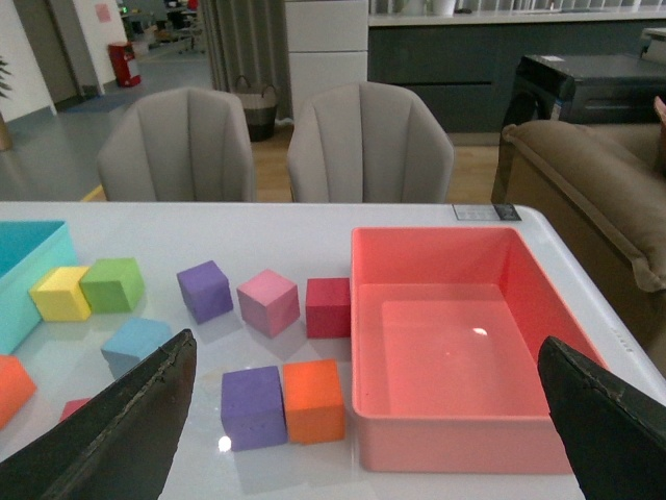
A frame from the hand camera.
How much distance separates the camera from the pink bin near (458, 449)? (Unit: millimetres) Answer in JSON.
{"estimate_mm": 387}
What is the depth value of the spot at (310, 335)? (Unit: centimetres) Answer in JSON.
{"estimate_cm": 58.5}
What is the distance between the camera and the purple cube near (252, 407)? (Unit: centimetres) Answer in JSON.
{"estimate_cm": 41.8}
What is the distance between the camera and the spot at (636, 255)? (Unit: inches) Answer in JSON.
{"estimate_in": 36.6}
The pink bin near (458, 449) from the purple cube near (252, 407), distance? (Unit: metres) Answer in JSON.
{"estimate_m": 0.204}
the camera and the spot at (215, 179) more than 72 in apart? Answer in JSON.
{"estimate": false}
